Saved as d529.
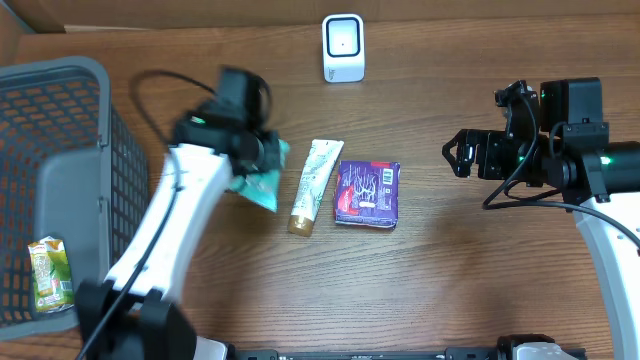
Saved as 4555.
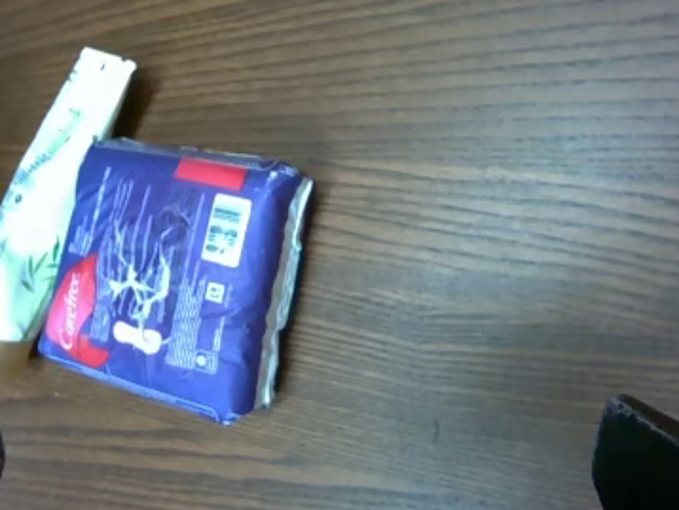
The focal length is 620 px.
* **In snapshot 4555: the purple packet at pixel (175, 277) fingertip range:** 21.6 centimeters
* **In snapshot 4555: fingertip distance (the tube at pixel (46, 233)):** 31.6 centimeters
